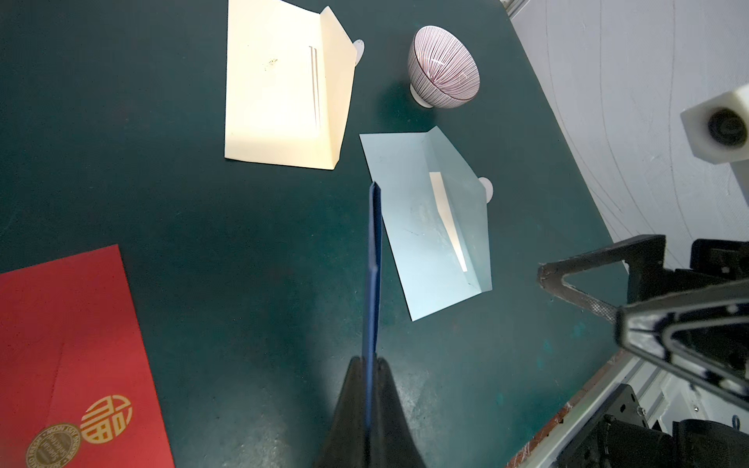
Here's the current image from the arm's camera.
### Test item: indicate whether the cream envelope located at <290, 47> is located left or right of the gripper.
left

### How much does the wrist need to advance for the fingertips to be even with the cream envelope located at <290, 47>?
approx. 36.0 centimeters

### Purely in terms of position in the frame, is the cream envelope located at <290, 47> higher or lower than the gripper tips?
higher

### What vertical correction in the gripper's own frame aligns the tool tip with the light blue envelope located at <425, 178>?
down by 3.0 centimeters

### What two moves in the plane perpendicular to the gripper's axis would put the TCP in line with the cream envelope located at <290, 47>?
left by 10.9 centimeters, up by 12.9 centimeters

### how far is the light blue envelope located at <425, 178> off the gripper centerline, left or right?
right by 8.3 centimeters

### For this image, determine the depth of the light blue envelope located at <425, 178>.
approx. 39.3 centimeters

